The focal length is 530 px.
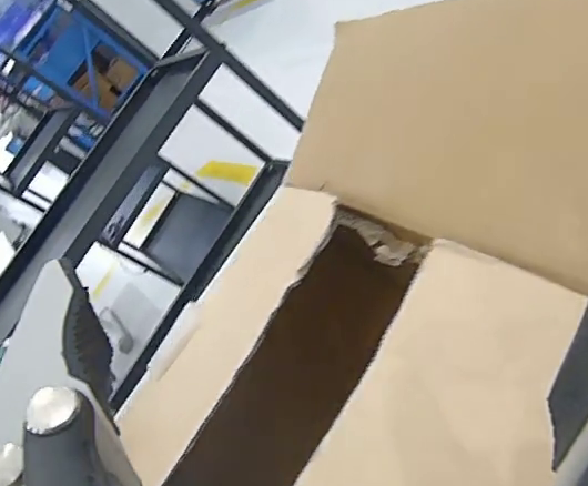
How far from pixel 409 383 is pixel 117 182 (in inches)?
27.79

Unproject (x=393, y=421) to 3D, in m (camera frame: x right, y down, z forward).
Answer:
(0.039, 0.073, 0.219)

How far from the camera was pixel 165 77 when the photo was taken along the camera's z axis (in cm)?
105.9

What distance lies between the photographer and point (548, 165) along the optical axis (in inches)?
7.98

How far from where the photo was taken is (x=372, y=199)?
295 millimetres

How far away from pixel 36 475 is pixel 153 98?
1044 mm

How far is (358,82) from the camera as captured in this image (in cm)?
33.5

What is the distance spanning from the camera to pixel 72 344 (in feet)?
0.319

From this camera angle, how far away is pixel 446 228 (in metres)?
0.245

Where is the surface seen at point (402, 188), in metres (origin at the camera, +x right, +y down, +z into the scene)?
(0.055, -0.025, 0.277)

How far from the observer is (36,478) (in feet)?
0.253

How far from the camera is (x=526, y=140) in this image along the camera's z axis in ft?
0.707

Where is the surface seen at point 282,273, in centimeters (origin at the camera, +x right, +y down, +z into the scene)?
(-0.8, 2.1, 32.2)

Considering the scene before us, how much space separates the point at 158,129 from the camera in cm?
86.5
